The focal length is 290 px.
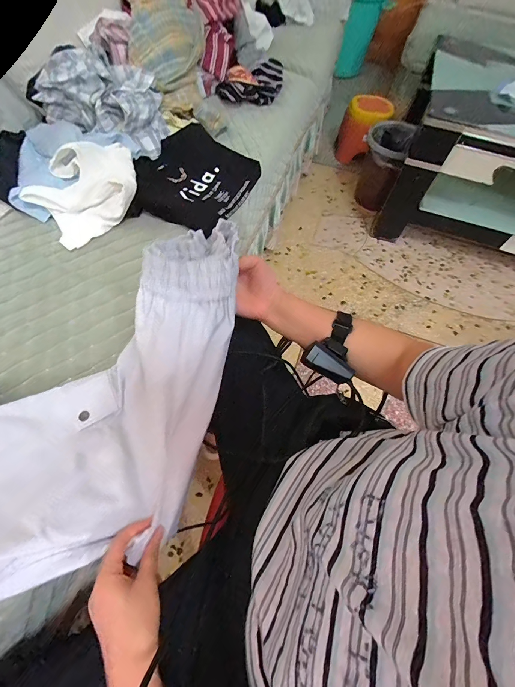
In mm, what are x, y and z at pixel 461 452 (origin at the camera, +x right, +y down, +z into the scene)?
(154, 83, 222)

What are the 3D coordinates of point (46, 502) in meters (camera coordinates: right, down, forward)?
(-0.251, 0.190, 0.351)

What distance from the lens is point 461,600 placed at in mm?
166

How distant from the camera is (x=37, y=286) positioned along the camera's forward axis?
22.99 inches

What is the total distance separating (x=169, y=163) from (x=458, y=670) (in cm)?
93.9

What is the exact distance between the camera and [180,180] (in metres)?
0.755

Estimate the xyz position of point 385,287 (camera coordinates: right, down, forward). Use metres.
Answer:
(0.521, -0.230, 1.200)

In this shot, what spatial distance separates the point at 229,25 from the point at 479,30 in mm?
1160

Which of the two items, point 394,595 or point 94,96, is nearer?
point 394,595

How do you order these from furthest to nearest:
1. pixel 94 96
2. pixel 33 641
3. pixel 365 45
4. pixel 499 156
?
pixel 365 45
pixel 499 156
pixel 94 96
pixel 33 641

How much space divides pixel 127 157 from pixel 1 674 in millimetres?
895

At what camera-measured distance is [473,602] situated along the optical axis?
162 mm

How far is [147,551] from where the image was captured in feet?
1.098

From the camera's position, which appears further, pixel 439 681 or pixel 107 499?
pixel 107 499

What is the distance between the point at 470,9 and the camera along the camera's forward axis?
47.42 inches

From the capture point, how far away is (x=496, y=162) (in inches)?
35.92

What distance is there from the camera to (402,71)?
150.0 centimetres

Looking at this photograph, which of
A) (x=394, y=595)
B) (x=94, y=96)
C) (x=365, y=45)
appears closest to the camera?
(x=394, y=595)

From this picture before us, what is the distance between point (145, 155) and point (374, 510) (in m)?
0.878

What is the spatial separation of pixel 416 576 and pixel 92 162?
2.768 feet

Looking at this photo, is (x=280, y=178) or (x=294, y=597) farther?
(x=280, y=178)

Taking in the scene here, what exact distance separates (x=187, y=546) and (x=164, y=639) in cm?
46.3

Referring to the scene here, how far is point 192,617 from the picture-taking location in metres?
0.364
